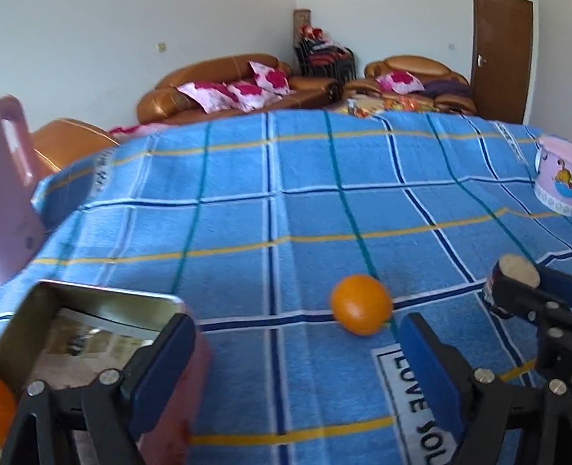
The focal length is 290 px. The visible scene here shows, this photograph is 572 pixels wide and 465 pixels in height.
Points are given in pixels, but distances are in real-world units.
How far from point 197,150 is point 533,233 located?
401mm

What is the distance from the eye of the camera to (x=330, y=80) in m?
3.14

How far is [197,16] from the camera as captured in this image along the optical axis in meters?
2.22

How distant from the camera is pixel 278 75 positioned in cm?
280.4

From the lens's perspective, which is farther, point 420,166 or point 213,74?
point 213,74

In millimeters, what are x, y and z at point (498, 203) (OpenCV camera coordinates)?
(237, -34, 259)

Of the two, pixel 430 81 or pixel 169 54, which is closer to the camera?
pixel 169 54

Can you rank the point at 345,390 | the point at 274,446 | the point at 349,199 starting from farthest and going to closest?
the point at 349,199, the point at 345,390, the point at 274,446

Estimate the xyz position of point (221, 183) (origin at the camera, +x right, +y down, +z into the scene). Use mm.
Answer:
(-73, -56, 322)

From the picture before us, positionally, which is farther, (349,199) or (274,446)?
(349,199)

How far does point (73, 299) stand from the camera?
0.17 metres

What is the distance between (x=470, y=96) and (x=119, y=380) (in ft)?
12.94

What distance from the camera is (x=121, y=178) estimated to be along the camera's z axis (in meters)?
0.32

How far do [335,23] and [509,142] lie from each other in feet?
13.71

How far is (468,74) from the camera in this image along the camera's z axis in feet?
9.56

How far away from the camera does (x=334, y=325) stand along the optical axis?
6.96 inches

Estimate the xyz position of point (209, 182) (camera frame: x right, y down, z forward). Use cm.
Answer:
(-8.9, -5.7, 32.3)

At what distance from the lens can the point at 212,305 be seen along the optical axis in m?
0.20

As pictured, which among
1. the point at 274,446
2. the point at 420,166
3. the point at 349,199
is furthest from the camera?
the point at 420,166

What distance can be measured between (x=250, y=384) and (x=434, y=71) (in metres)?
3.89

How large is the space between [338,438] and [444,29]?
4.38 m

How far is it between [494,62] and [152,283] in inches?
175.33

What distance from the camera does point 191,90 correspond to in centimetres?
202.7
